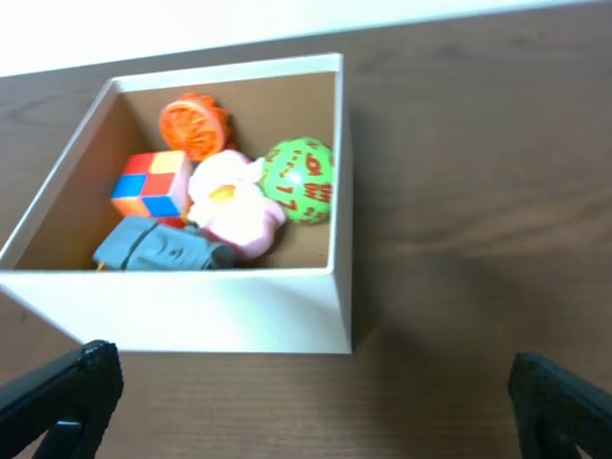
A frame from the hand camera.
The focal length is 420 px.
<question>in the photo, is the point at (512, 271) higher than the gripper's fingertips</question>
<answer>Yes.</answer>
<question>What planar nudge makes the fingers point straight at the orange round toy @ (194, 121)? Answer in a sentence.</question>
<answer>Slide 3.6 inches left and 0.5 inches up.</answer>
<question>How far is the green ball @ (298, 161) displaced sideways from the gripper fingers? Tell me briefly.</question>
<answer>About 0.4 inches left, I think.</answer>
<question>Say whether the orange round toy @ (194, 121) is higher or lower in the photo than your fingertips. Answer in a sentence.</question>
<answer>In the photo, the orange round toy @ (194, 121) appears higher than the fingertips.</answer>
